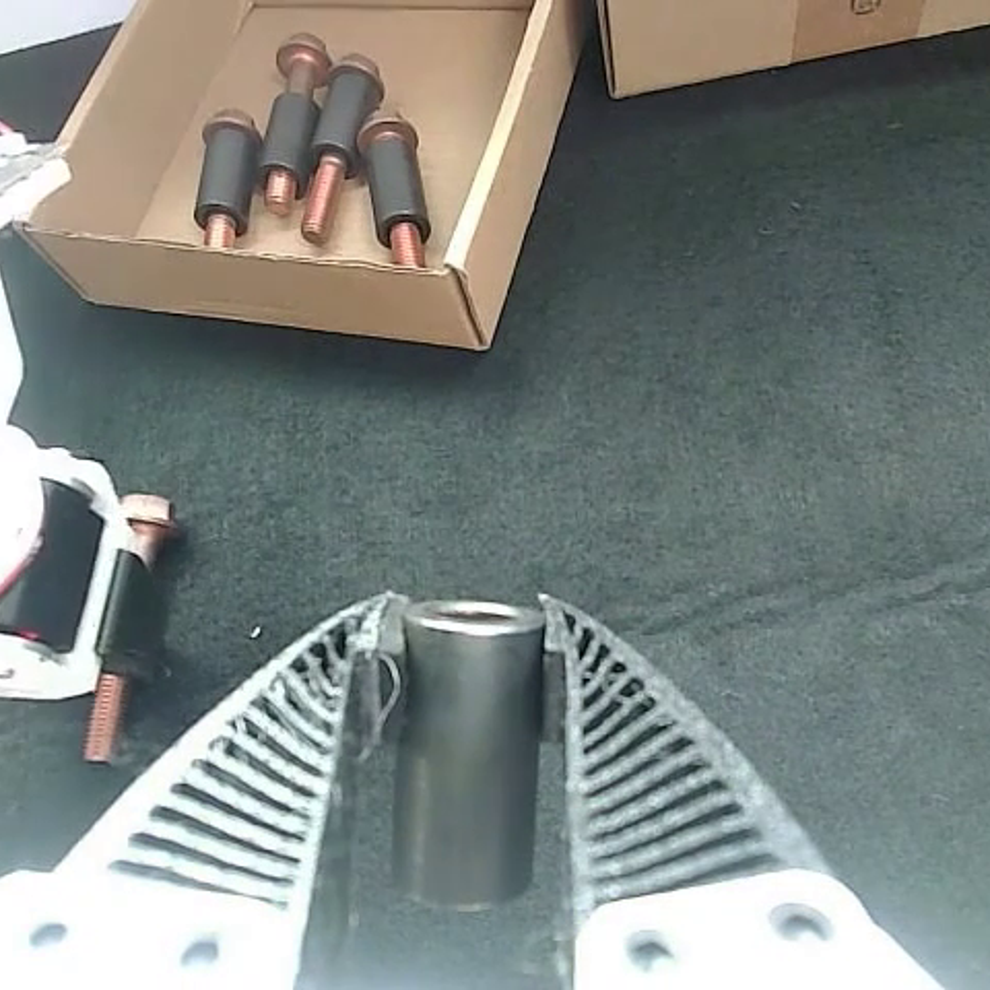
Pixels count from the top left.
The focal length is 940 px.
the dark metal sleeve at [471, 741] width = 1.9 centimetres
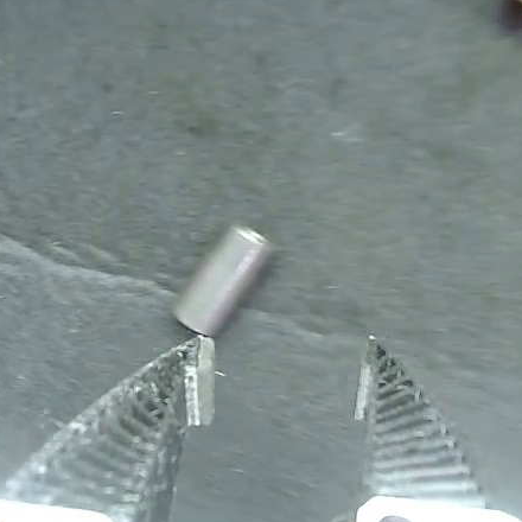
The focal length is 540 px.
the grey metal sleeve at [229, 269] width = 1.9 centimetres
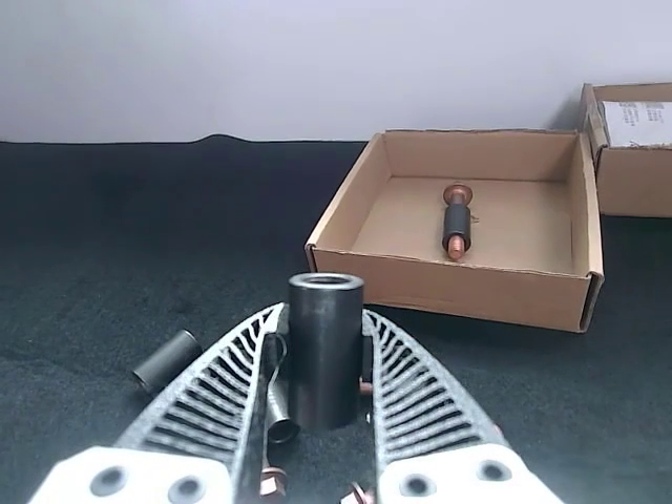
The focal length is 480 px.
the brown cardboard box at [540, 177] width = 16.0 centimetres
